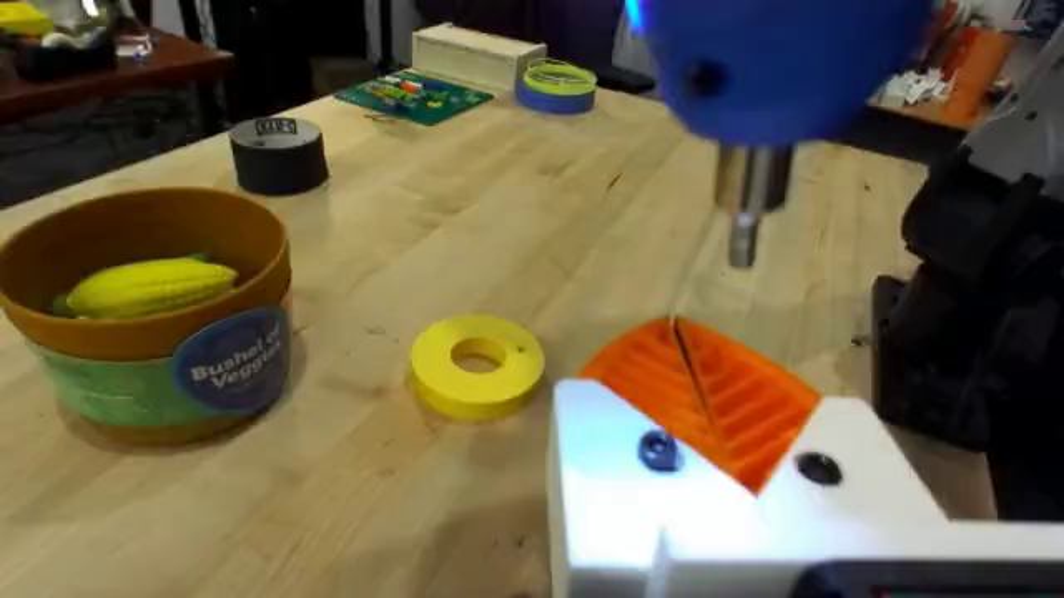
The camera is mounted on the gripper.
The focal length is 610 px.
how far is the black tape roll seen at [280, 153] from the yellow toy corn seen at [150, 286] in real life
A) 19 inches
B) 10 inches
B)
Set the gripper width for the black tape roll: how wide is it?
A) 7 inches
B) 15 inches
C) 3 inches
C)
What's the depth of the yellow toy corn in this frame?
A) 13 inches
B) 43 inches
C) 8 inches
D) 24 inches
A)
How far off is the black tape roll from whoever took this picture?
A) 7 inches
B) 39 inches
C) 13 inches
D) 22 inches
D)
